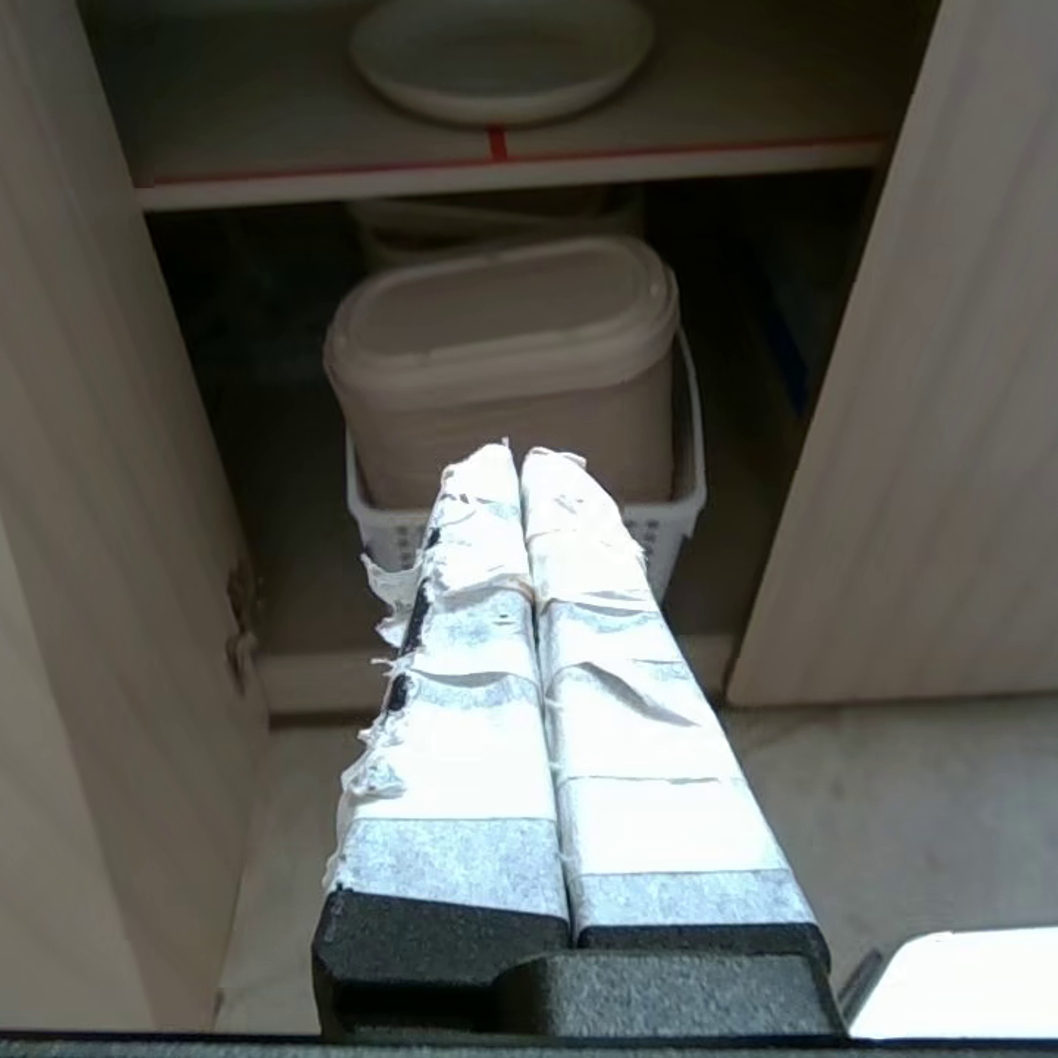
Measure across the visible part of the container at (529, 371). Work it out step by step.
True size ≈ 22.5 cm
Opposite edges: (330, 376), (672, 368)
Apparent size = sqrt((672 - 330)^2 + (376 - 368)^2) = 342 px
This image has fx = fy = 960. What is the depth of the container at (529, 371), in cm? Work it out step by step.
Distance from the camera = focal length * true size / apparent size = 960 * 22.5 / 342 = 63.2 cm
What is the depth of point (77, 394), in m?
0.459
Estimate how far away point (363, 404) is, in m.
0.637
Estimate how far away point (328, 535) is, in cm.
91.4
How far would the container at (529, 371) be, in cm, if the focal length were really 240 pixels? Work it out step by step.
Distance from the camera = focal length * true size / apparent size = 240 * 22.5 / 342 = 15.8 cm
